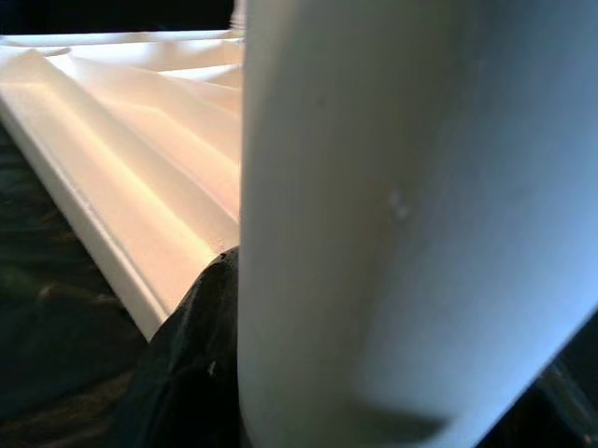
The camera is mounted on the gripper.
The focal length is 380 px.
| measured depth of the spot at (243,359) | 6.1 centimetres |
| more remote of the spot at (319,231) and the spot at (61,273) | The spot at (61,273) |
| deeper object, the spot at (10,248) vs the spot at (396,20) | The spot at (10,248) |
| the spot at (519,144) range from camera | 4.2 centimetres |
